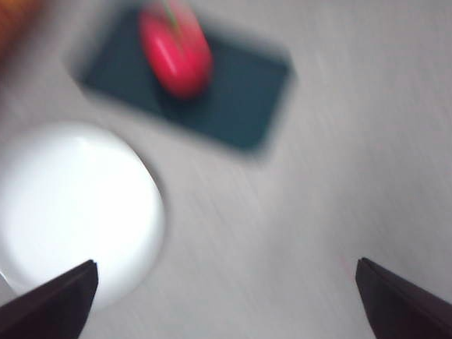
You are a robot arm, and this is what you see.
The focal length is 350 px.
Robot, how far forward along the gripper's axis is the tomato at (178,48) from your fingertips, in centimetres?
33.0 cm.
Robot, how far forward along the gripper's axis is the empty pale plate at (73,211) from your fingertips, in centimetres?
25.9 cm.
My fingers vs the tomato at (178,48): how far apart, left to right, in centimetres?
5.6 cm to the left.
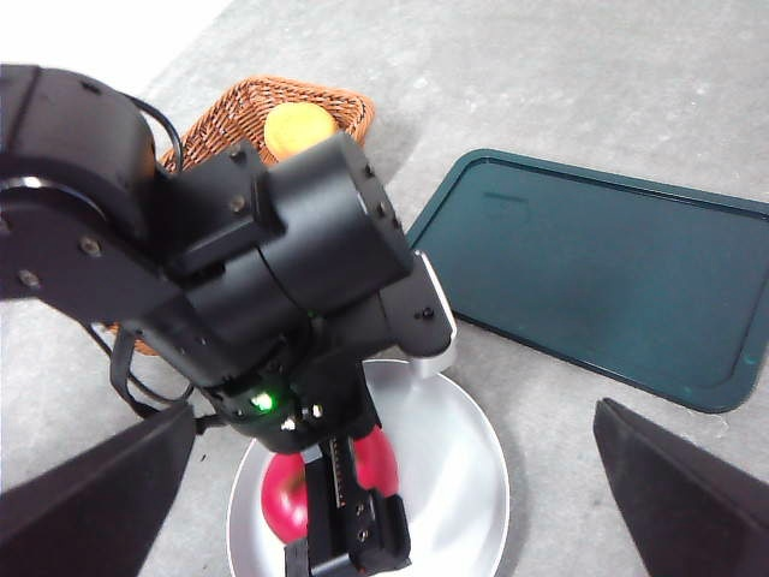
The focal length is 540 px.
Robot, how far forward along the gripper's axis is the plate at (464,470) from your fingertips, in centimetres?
17.0 cm.
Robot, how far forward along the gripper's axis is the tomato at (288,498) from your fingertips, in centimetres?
13.6 cm.
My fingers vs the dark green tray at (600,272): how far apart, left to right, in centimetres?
14.7 cm to the right.
